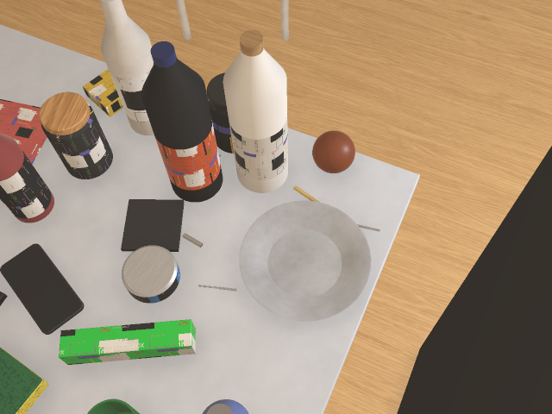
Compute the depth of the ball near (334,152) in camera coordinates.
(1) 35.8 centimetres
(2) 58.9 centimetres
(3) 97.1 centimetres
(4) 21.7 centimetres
(3)
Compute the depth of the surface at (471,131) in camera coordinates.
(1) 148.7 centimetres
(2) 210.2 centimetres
(2)
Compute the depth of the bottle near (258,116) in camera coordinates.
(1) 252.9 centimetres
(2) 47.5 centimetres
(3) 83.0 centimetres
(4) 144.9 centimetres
(3)
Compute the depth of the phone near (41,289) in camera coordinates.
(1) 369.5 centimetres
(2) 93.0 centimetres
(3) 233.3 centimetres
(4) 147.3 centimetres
(2)
